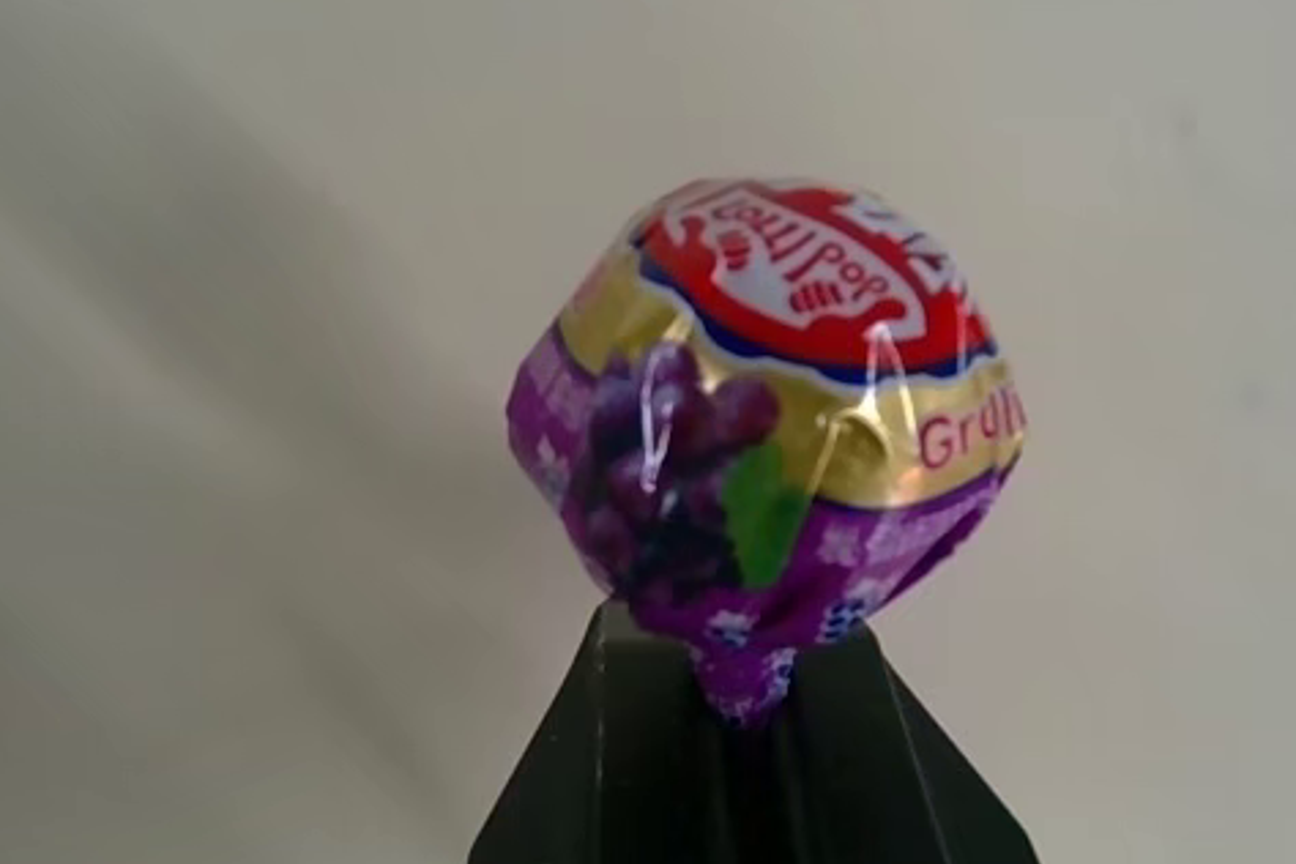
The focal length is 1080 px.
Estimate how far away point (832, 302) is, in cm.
6.4
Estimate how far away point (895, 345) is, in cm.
6.3
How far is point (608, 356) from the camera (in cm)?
6.5
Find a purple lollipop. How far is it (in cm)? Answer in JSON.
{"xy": [761, 414], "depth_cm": 6.2}
